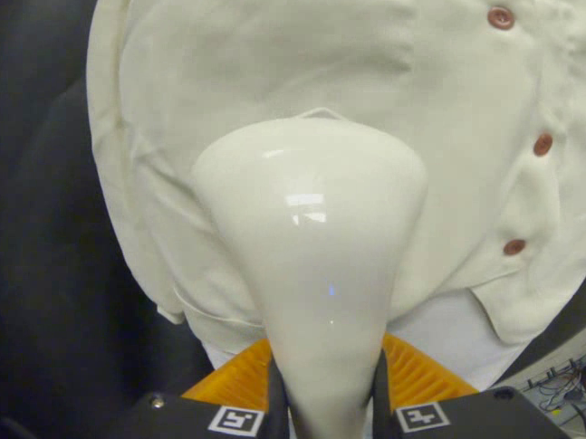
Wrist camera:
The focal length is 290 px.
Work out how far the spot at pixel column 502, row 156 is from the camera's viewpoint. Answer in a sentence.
The spot at pixel column 502, row 156 is at a depth of 4.6 inches.
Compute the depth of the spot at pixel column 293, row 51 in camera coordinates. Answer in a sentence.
The z-distance from the camera to the spot at pixel column 293, row 51 is 4.0 inches.
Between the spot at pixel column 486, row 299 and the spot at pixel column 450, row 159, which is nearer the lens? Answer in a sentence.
Between the spot at pixel column 450, row 159 and the spot at pixel column 486, row 299, the one that comes first in depth is the spot at pixel column 450, row 159.
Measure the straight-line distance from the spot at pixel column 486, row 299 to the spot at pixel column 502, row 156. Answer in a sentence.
Measured point to point, the spot at pixel column 486, row 299 and the spot at pixel column 502, row 156 are 5.0 inches apart.
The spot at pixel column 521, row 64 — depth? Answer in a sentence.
Relative to the camera, the spot at pixel column 521, row 64 sits at a depth of 3.4 inches.
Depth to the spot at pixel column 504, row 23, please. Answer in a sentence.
The distance from the camera to the spot at pixel column 504, row 23 is 3.0 inches.
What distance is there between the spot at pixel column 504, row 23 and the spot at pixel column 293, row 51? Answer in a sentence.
A string stretched from the spot at pixel column 504, row 23 to the spot at pixel column 293, row 51 would measure 4.1 inches.
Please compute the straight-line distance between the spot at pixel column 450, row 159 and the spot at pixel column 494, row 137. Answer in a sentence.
The segment joining the spot at pixel column 450, row 159 and the spot at pixel column 494, row 137 has a length of 1.1 inches.
